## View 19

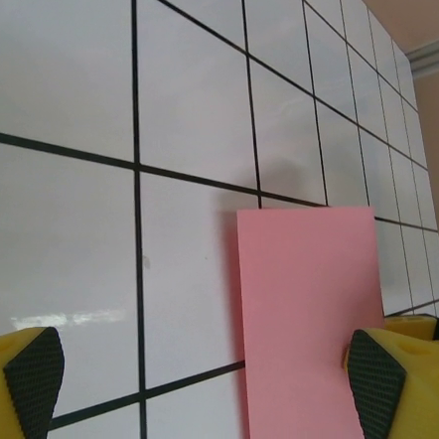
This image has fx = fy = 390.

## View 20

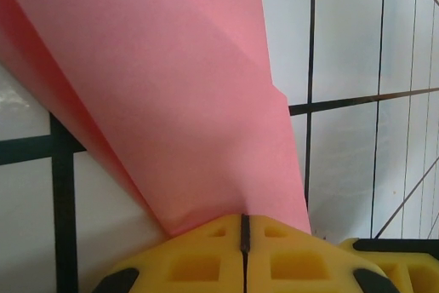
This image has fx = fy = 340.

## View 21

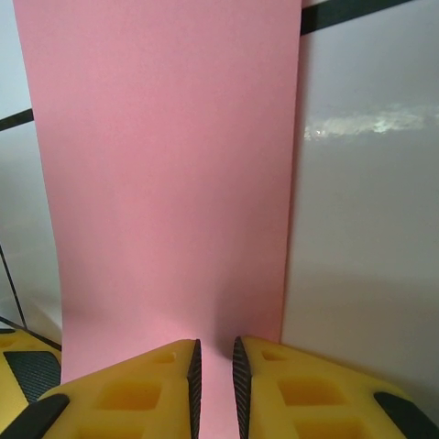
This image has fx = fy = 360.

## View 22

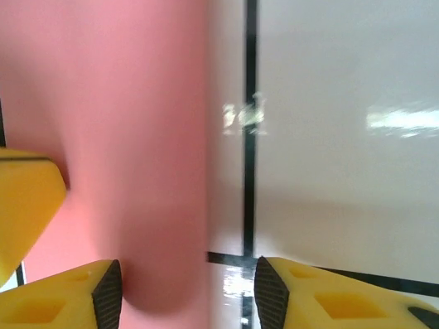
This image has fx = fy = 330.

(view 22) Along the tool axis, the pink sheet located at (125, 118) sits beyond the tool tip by 3.7 cm.
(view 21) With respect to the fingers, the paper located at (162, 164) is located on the left.
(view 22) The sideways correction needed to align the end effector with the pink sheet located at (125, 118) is 2.1 cm left.
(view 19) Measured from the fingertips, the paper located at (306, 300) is 14.0 cm away.
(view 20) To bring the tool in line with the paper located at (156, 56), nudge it left.
